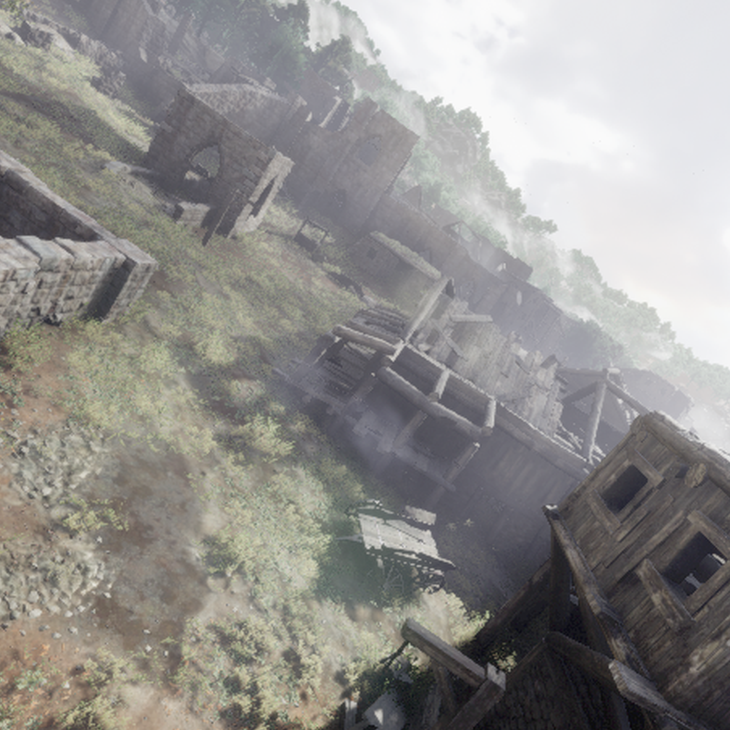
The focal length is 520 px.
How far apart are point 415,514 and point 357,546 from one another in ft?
7.29

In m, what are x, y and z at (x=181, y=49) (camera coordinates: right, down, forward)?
(-25.38, -44.35, 74.19)

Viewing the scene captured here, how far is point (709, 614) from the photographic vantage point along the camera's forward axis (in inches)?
261

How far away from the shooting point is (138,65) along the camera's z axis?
147 ft

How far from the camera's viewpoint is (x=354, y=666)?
38.7 feet

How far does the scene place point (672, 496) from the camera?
8.45 metres

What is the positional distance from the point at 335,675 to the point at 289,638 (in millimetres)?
1328

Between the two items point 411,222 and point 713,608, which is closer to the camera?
point 713,608

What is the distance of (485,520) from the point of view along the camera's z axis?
2276 centimetres

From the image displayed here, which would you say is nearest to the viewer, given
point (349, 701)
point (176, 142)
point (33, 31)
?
point (349, 701)

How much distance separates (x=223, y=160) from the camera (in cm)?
2996

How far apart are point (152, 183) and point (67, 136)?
4325mm

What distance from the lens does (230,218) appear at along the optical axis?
3089 cm

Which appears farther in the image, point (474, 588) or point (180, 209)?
point (180, 209)

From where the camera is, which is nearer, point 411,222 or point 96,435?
point 96,435

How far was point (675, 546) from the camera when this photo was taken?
775 centimetres

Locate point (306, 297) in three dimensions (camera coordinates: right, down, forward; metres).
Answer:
(-3.51, -4.16, 32.25)

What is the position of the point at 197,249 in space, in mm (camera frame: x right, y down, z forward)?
(-8014, -5637, 25764)

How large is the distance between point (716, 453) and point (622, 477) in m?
1.99

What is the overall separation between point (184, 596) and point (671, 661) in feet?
28.7

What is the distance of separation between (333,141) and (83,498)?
146 ft

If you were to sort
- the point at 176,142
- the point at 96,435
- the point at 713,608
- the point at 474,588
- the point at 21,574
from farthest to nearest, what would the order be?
1. the point at 176,142
2. the point at 474,588
3. the point at 96,435
4. the point at 21,574
5. the point at 713,608

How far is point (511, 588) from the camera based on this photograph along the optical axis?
19.6m
